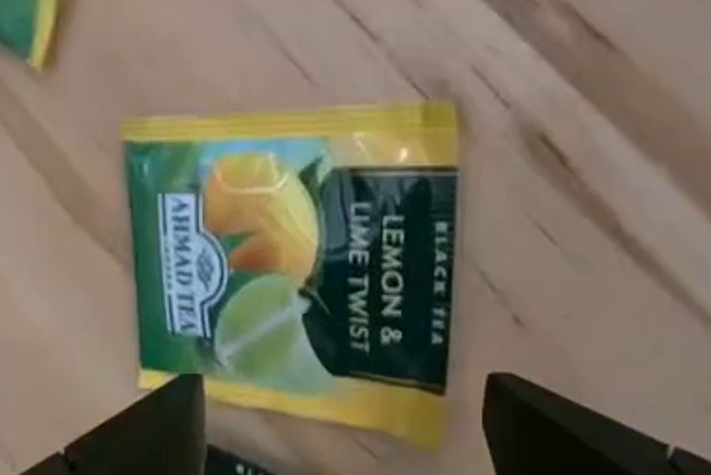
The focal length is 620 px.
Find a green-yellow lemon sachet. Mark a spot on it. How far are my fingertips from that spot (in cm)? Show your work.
Where the fingertips would meet: at (359, 398), depth ≈ 10.9 cm
Green-yellow lemon sachet: at (293, 203), depth ≈ 12.9 cm
Ahead = object depth − fingertip depth = 12.9 − 10.9 = 2.0 cm
Right of the fingertips ≈ -1.2 cm
Down from the fingertips ≈ -3.8 cm
Straight-line distance = √(ahead² + right² + down²) = √(2.0² + (-1.2)² + (-3.8)²) = 4.5 cm
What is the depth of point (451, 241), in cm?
11.7
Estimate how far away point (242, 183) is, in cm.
13.4
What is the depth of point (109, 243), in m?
0.15
